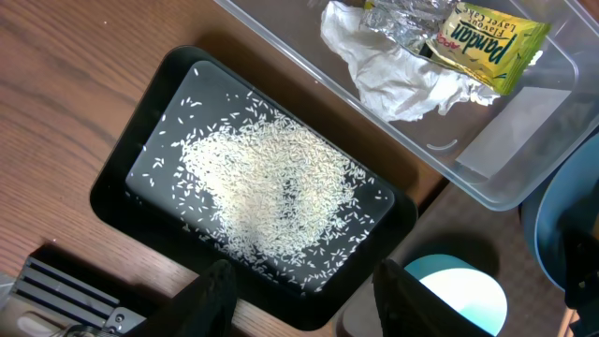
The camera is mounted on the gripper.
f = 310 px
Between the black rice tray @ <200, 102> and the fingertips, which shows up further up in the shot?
The black rice tray @ <200, 102>

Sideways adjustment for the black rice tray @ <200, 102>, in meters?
0.096 m to the left

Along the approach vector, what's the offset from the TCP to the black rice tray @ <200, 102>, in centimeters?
Approximately 21.9 cm

